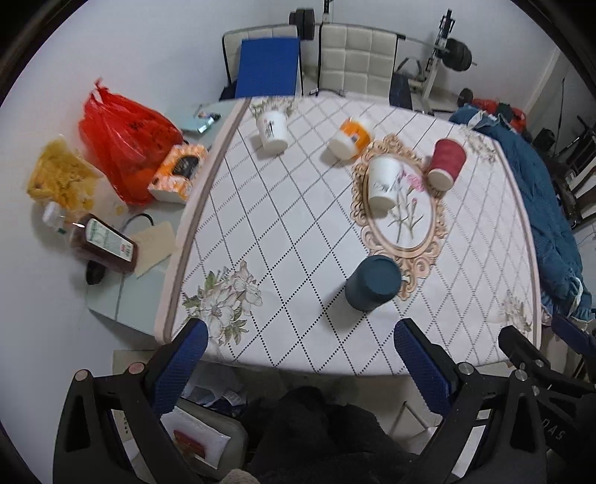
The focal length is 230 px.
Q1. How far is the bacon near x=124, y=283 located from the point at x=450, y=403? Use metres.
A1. The camera can't see the bacon from here.

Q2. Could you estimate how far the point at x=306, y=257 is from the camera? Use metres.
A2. Approx. 0.403 m

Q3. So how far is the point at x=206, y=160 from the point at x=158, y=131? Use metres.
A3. Approx. 0.152 m

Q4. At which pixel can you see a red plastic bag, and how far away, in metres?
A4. x=123, y=138, 0.353 m

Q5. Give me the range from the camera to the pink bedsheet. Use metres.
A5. I can't find the pink bedsheet in this picture.

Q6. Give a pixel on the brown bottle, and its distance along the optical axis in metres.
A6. x=104, y=246, 0.313 m

